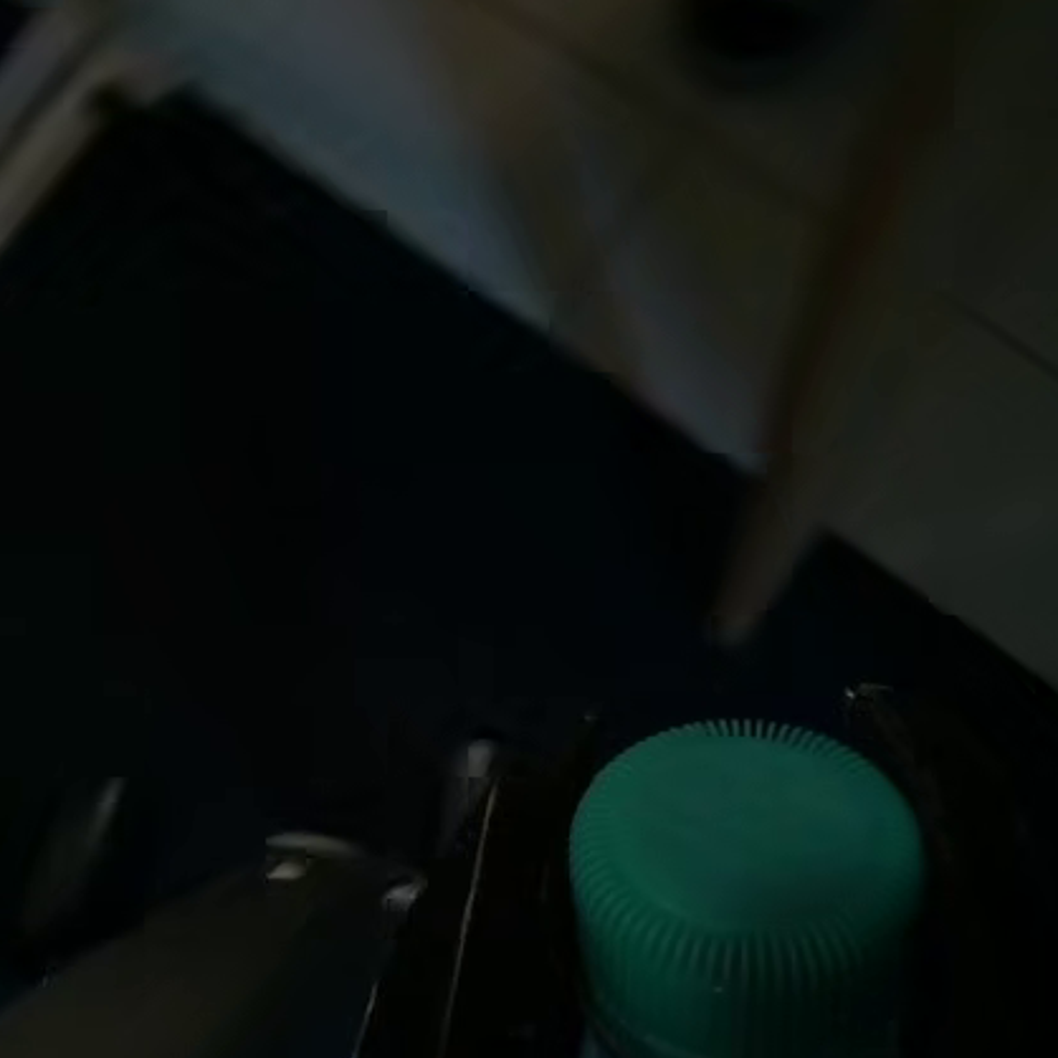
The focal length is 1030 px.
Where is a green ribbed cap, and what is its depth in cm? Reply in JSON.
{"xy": [745, 859], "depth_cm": 7.2}
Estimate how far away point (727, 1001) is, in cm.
6.6
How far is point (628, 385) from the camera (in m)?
0.64
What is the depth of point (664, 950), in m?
0.07
